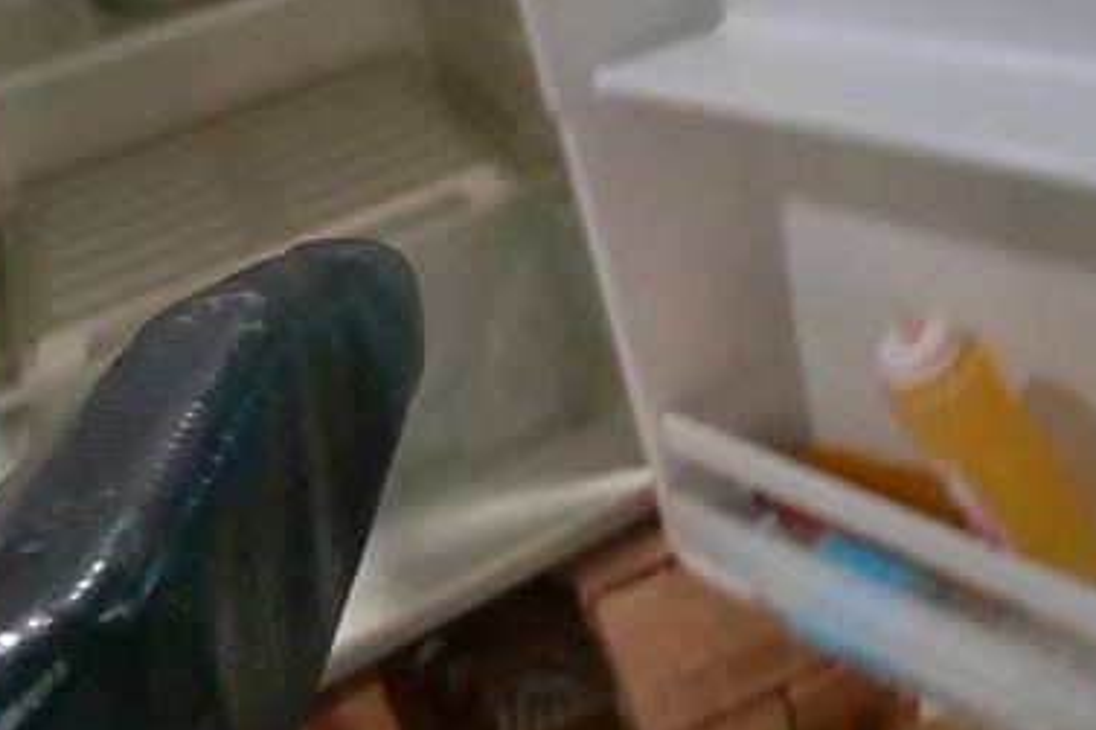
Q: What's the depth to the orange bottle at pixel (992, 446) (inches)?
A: Depth: 21.3 inches.
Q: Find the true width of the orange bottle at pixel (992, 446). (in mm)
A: That'd be about 52 millimeters.
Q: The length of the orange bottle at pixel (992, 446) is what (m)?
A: It's about 0.154 meters long.
